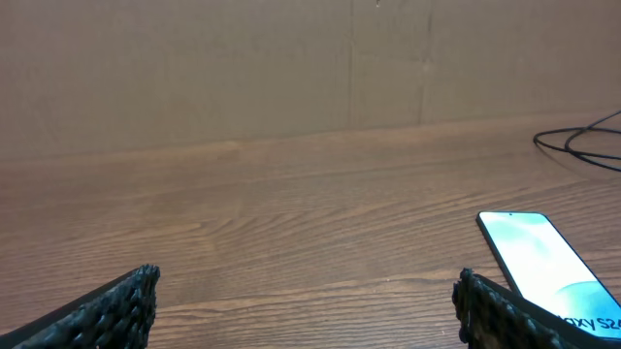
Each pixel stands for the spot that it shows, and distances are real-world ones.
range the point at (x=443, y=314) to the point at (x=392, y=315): 1.7 inches
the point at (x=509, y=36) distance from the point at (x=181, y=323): 27.4 inches
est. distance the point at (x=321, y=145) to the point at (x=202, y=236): 10.9 inches
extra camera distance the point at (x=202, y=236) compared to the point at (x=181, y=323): 3.9 inches
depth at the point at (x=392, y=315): 10.7 inches
